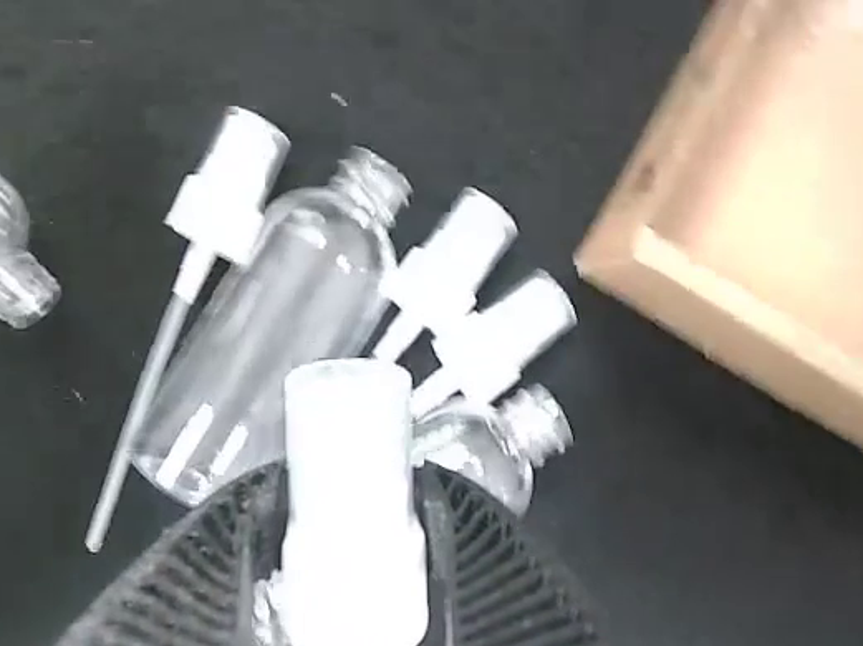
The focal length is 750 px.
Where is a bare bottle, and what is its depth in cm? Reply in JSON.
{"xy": [307, 302], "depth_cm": 23.4}
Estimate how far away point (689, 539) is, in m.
0.251
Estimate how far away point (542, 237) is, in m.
0.244
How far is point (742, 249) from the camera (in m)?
0.245
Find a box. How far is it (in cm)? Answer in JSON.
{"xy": [759, 227], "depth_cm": 24.5}
